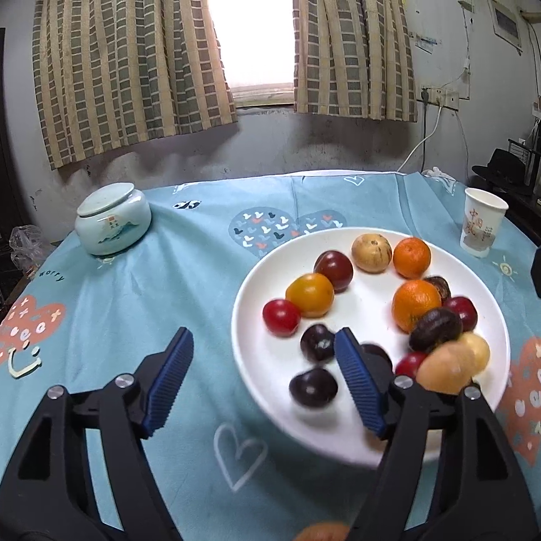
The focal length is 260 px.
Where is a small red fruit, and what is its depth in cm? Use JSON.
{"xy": [281, 317], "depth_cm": 20.2}
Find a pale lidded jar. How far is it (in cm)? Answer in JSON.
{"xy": [112, 219], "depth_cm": 32.7}
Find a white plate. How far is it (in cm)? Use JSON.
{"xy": [371, 291], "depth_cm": 24.7}
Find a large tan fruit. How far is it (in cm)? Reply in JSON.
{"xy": [445, 368], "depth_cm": 10.6}
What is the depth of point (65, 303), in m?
0.271
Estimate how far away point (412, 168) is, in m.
0.903
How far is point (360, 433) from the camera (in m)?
0.135
